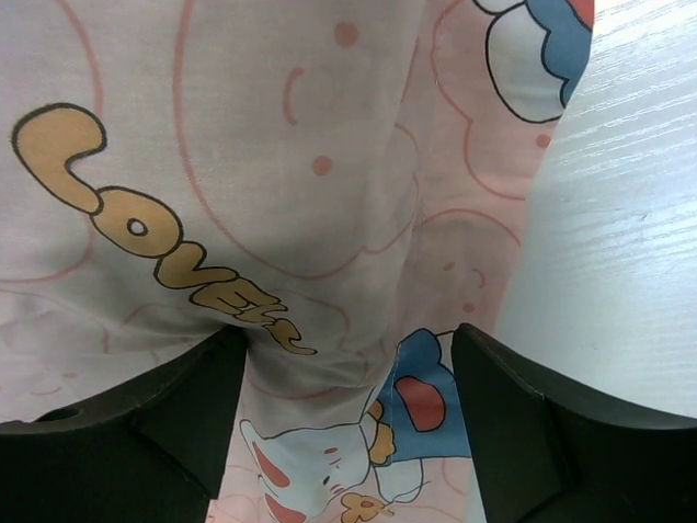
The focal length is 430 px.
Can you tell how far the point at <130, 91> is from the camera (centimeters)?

The range from the camera to the point at <130, 91> is 7.3 centimeters.

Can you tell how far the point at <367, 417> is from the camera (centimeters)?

The range from the camera to the point at <367, 417> is 17.1 centimeters.

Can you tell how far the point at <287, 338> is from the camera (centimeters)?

The range from the camera to the point at <287, 338> is 12.5 centimeters.

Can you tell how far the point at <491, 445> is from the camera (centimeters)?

The range from the camera to the point at <491, 445> is 10.7 centimeters.

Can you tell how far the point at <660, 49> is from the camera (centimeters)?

The range from the camera to the point at <660, 49> is 11.2 centimeters.

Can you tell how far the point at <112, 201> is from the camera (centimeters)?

The range from the camera to the point at <112, 201> is 8.7 centimeters.

